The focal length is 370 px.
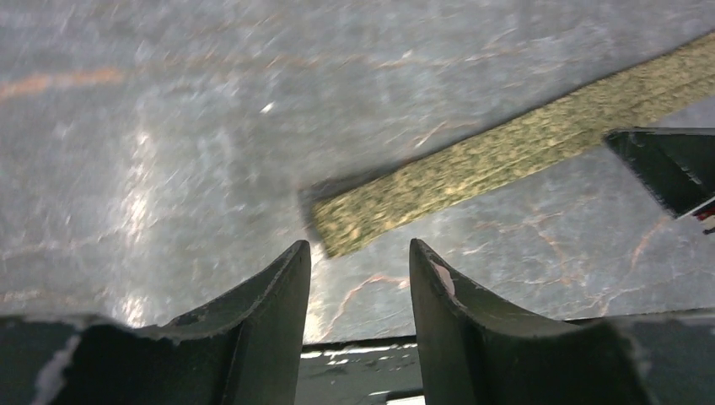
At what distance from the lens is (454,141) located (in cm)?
28.0

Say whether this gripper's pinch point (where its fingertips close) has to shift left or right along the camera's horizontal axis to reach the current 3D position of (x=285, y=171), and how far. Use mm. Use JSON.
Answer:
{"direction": "left", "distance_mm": 48}

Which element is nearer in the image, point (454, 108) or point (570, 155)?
point (454, 108)

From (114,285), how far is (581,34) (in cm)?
39.9

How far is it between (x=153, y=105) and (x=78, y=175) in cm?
5.5

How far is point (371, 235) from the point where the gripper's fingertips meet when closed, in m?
0.10

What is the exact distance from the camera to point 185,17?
20.4 cm

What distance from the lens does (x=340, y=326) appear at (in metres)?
0.27

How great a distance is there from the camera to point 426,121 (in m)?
0.27

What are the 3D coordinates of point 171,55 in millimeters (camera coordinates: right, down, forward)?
(-108, -84, 204)

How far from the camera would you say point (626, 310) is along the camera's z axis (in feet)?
1.29

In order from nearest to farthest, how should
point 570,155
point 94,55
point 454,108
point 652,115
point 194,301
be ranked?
point 94,55, point 194,301, point 454,108, point 570,155, point 652,115

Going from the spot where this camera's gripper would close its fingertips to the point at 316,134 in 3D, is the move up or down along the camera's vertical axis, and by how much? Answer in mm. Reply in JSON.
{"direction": "up", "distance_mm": 64}

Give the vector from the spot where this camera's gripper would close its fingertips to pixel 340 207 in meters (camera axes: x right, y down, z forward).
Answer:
(-0.013, -0.016, 0.088)

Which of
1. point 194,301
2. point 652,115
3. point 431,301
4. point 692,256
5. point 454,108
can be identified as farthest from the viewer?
point 692,256

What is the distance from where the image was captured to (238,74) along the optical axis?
0.717ft

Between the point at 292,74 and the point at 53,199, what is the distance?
5.89 inches

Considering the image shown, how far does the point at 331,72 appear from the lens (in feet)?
0.78

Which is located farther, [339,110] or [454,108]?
[454,108]

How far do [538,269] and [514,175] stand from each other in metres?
0.10

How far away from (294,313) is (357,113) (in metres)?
0.17

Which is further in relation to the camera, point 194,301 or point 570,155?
point 570,155

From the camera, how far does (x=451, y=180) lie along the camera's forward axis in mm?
265

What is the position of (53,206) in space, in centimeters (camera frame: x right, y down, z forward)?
(-16.7, 0.2, 19.4)

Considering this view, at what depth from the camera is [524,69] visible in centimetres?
29.5

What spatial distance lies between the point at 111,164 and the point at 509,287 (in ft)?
1.03

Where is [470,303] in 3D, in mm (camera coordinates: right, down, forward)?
(25, 23, 84)
